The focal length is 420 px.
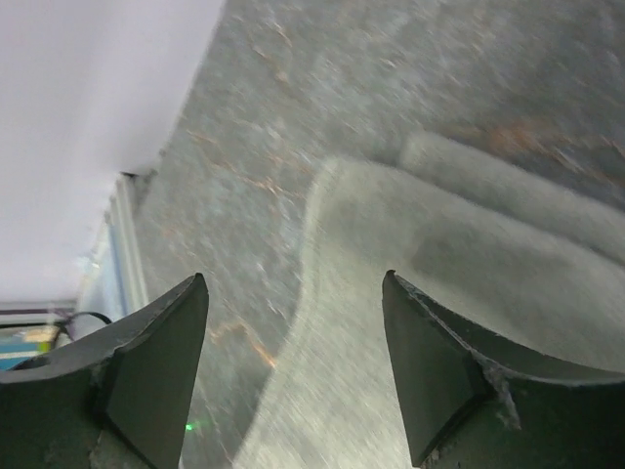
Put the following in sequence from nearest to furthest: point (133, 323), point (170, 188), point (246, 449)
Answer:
point (133, 323), point (246, 449), point (170, 188)

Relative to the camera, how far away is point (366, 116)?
204 millimetres

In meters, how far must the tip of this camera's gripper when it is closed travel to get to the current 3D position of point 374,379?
0.07

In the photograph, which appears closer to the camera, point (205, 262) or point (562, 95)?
point (562, 95)

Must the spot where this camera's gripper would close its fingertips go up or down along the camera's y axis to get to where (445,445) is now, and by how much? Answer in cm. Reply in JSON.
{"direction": "down", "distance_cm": 2.6}

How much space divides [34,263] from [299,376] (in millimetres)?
516

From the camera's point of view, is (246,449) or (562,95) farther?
(246,449)

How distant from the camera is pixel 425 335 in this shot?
0.331 ft

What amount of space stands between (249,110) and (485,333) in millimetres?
237

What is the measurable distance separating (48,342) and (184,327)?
2.345ft

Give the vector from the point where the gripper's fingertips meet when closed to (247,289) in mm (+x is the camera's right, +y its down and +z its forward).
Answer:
(-36, 19, 127)

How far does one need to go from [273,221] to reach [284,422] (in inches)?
4.56

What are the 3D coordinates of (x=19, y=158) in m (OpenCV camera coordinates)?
(-0.323, -0.083, 0.450)

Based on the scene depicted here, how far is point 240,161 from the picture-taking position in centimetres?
29.4

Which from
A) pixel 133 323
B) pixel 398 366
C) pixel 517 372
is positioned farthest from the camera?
pixel 398 366

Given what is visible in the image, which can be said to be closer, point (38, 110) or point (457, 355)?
point (457, 355)

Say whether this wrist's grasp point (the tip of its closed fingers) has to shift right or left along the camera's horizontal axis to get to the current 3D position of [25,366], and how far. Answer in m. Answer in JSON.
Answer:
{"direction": "left", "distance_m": 0.043}

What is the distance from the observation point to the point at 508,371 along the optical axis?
0.221 ft

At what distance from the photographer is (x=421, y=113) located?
0.587ft

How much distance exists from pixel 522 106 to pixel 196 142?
27.1 centimetres

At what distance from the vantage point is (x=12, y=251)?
0.54m

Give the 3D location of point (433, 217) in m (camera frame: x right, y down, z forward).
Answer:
(0.048, -0.007, 0.171)

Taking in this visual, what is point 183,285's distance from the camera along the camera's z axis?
0.422 ft

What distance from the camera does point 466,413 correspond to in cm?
7.7

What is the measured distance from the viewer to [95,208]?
54.5 cm

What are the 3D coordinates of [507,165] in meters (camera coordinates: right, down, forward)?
(0.068, -0.024, 0.149)

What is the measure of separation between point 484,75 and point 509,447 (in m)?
0.14
